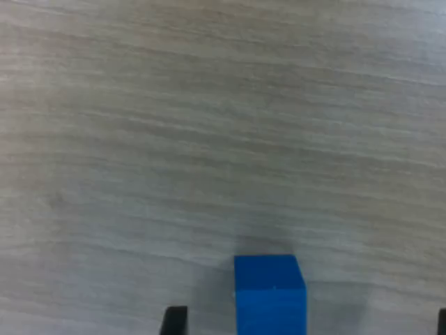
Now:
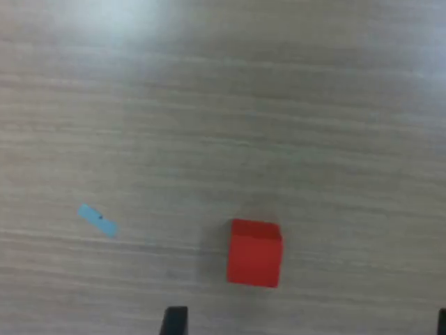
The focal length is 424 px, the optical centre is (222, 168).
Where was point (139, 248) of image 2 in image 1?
out of view
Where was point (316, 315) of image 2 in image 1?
[242, 21]
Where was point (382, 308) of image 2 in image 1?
[347, 11]
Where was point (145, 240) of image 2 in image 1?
out of view
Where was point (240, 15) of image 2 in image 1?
out of view
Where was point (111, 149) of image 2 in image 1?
out of view
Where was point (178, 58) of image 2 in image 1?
out of view
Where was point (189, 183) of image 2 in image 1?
out of view
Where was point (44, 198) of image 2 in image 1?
out of view
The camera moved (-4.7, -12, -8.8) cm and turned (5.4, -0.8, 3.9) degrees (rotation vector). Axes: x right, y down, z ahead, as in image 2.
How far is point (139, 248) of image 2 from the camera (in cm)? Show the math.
In image 1: out of view, so can't triangulate
Estimated depth ≈ 23.7 cm
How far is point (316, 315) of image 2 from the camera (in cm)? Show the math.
In image 1: (242, 21)
Lens distortion: small
Without the rotation = (242, 21) rotated by (-5.4, 0.8, -3.9) degrees = (239, 63)
Shift in y = 63 − 315 = -252 px
Pixels from centre = 63 − 168 = -105 px
Depth = (focal length × move down − pixels from centre × move ahead) / shift = (424 × (-12) − (-105) × (-8.8)) / (-252) = (-5088 − 924) / (-252) = -6012 / (-252) = 23.9 cm
